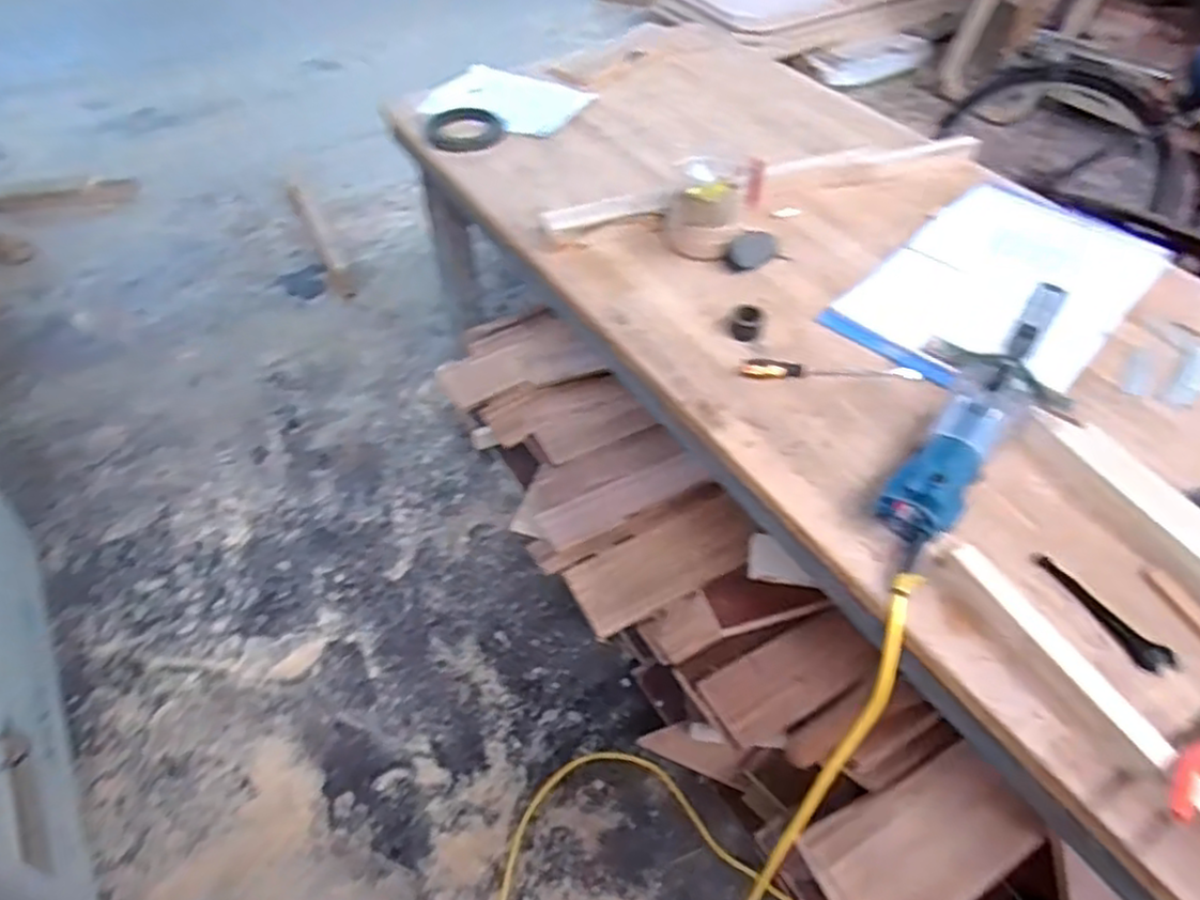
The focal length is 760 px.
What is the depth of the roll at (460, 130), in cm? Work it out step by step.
Edge pixels: (425, 135), (503, 124)
True size across the view ≈ 15.2 cm
Size in pixels = sqrt((503 - 425)^2 + (135 - 124)^2) = 79 px
Depth = focal length * true size / size in pixels = 760 * 15.2 / 79 = 146.2 cm
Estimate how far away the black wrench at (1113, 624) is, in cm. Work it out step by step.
Edge pixels: (1032, 560), (1176, 669)
True size across the view ≈ 18.4 cm
Size in pixels = sqrt((1176 - 1032)^2 + (669 - 560)^2) = 181 px
Depth = focal length * true size / size in pixels = 760 * 18.4 / 181 = 77.3 cm
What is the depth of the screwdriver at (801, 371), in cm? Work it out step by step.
Edge pixels: (737, 370), (917, 371)
True size across the view ≈ 23.1 cm
Size in pixels = sqrt((917 - 737)^2 + (371 - 370)^2) = 180 px
Depth = focal length * true size / size in pixels = 760 * 23.1 / 180 = 97.5 cm
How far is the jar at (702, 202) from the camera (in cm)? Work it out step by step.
Edge pixels: (701, 156), (701, 261)
True size across the view ≈ 15.8 cm
Size in pixels = 261 - 156 = 105 px
Depth = focal length * true size / size in pixels = 760 * 15.8 / 105 = 114.4 cm
